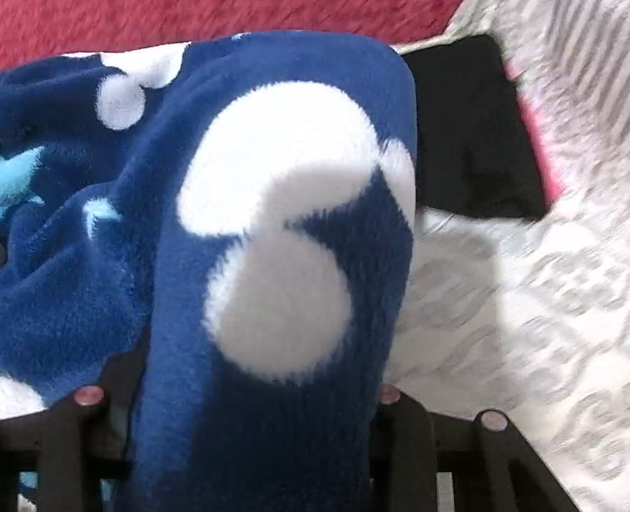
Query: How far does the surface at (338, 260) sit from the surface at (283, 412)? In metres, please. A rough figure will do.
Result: approx. 0.03 metres
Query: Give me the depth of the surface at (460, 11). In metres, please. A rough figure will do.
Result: approx. 0.39 metres
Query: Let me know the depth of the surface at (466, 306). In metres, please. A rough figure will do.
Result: approx. 0.25 metres
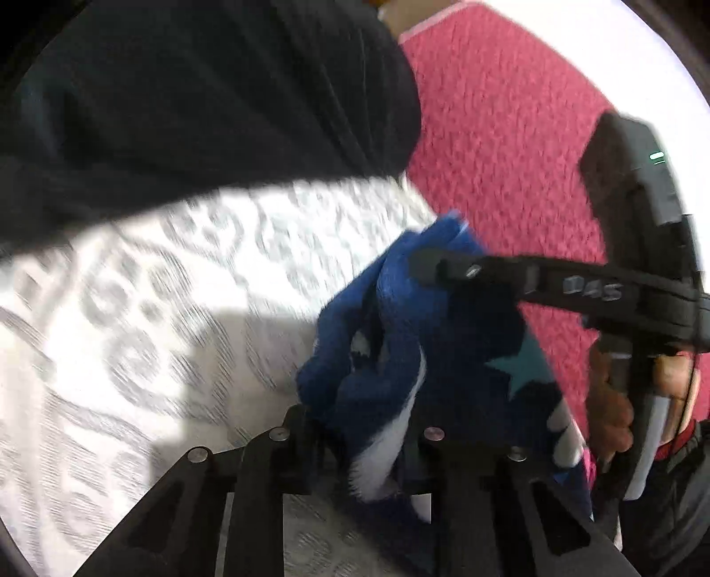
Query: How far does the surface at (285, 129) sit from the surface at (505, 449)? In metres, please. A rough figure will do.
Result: approx. 0.25 metres
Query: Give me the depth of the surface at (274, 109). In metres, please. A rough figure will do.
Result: approx. 0.16 metres
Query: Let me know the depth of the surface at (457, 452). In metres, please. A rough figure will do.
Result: approx. 0.07 metres
